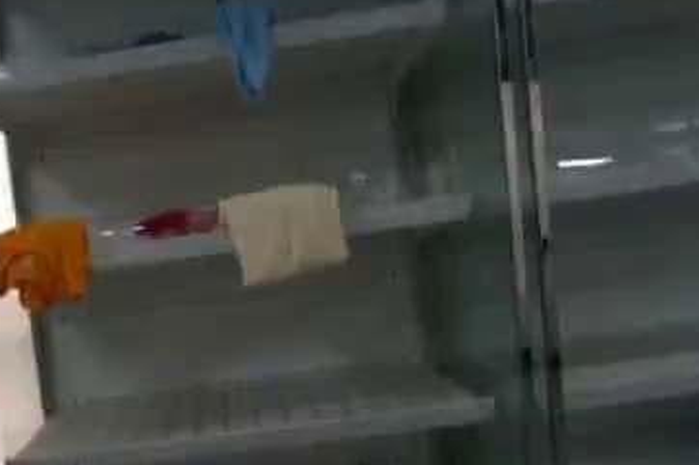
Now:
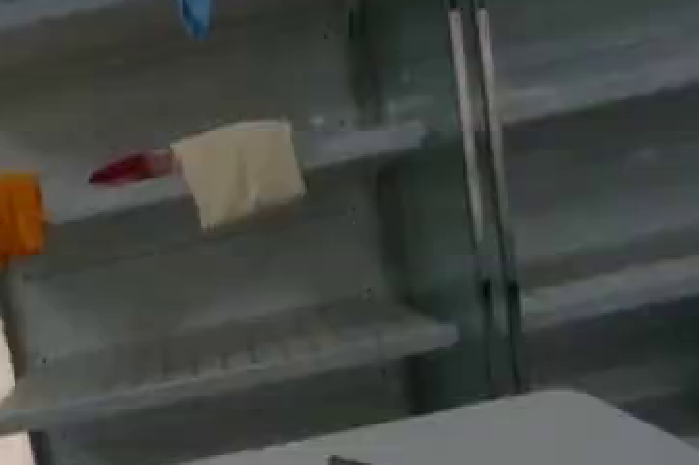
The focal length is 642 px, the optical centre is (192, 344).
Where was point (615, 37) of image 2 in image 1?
[665, 123]
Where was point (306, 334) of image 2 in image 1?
[339, 397]
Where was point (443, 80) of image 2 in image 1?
[493, 157]
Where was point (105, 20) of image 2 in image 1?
[163, 79]
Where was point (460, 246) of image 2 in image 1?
[502, 320]
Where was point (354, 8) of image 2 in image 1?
[405, 81]
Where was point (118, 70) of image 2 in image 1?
[171, 126]
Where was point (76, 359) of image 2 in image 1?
[106, 404]
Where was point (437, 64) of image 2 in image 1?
[487, 141]
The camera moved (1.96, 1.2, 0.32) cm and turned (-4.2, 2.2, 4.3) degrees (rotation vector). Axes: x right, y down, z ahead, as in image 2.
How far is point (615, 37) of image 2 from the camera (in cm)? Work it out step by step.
Match in image 1: (665, 123)
Lens distortion: small
Without the rotation = (665, 123) rotated by (4.2, -2.2, -4.3) degrees = (622, 41)
Shift in x = 622 - 615 = 7 px, too small to triangulate
Estimated depth: about 140.3 cm
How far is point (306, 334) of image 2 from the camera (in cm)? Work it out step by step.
Match in image 1: (339, 397)
Lens distortion: small
Without the rotation = (339, 397) rotated by (4.2, -2.2, -4.3) degrees = (315, 340)
Shift in x = 315 - 306 = 9 px, too small to triangulate
Estimated depth: about 131.0 cm
